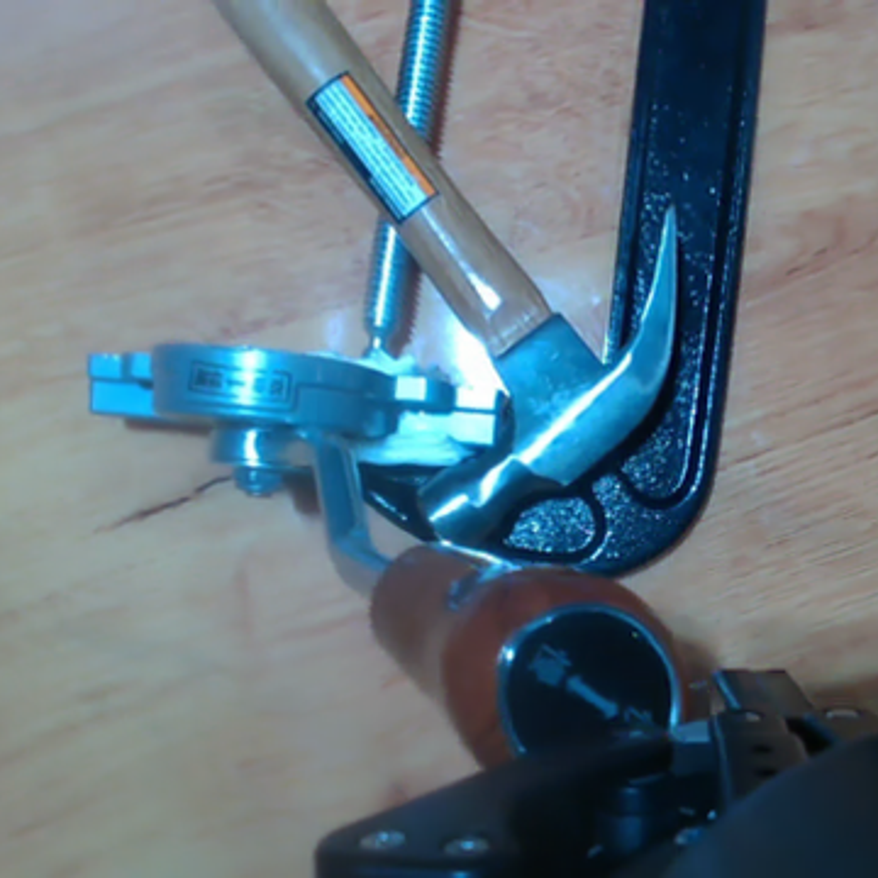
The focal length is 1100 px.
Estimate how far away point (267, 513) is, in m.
0.423
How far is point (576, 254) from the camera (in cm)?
42.5
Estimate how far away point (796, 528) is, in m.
0.415
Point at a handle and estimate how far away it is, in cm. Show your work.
Pixel: (467, 254)
Opposite edges: (356, 179), (415, 133)
Span in pixels = √((415 - 356)² + (179 - 133)²) = 75 px
Physical span ≈ 2.6 cm
Distance from the camera = focal length × physical span / span in pixels = 1100 × 2.6 / 75 = 38.1 cm
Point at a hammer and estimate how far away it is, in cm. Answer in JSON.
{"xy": [581, 398], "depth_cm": 37.6}
